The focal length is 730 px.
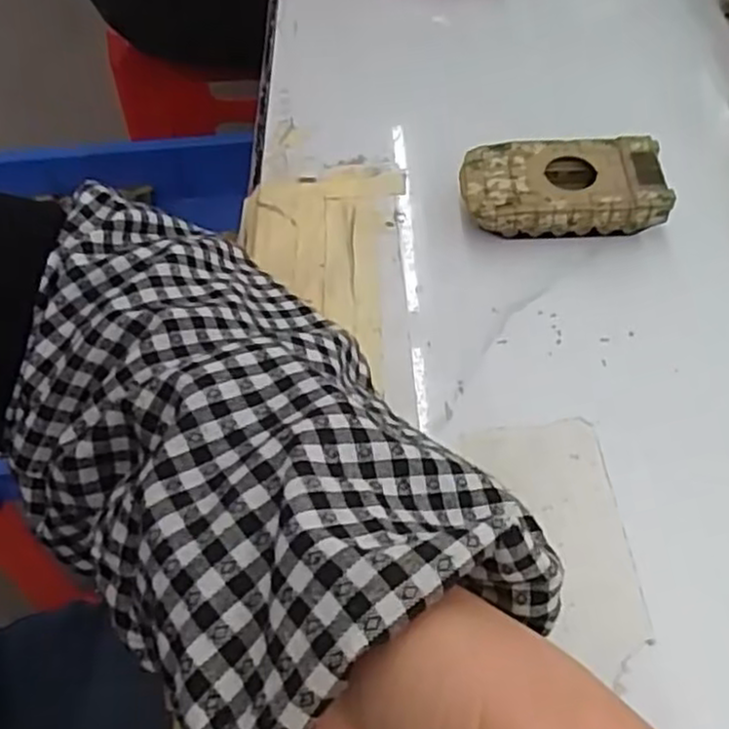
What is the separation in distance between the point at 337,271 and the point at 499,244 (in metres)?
0.080

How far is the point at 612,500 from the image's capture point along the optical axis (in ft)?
0.883

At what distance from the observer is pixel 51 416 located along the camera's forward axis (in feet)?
0.861

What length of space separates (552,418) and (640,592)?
0.076m

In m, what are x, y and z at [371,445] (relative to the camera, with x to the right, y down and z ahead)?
(0.003, 0.022, 0.197)

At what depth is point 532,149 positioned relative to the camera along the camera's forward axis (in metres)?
0.349

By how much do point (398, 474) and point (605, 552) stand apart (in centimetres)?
10.8

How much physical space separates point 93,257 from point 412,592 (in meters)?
0.191

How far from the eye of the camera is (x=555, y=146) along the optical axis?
348 mm

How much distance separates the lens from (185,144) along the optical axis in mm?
761

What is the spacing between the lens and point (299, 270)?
0.342 meters

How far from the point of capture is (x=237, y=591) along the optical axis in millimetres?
174

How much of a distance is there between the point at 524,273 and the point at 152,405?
189mm

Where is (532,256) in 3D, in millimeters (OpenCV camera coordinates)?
(83, -52, 342)

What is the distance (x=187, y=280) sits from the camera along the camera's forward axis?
0.285m

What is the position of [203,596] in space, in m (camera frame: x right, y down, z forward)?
(-0.035, 0.053, 0.173)

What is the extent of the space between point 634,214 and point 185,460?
0.773ft

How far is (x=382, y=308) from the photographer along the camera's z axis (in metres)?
0.335
